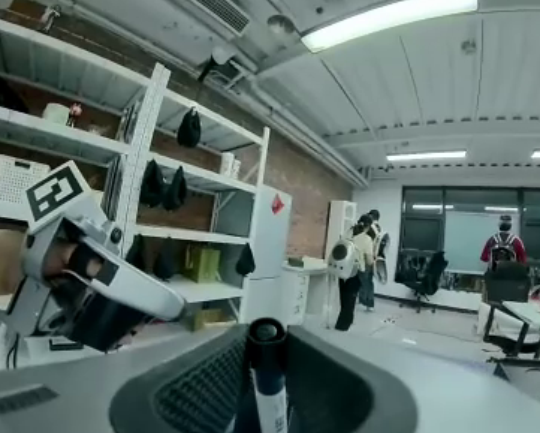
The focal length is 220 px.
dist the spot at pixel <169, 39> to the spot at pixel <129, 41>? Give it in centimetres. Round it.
roughly 35 centimetres

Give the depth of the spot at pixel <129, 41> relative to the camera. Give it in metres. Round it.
Somewhere near 1.40 metres.

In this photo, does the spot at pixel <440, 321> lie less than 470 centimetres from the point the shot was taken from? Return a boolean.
True

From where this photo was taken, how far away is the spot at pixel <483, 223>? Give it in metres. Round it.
About 3.42 metres from the camera.

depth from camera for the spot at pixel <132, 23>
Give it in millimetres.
It's about 1263 millimetres away.

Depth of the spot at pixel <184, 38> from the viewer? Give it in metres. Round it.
1.47 metres.

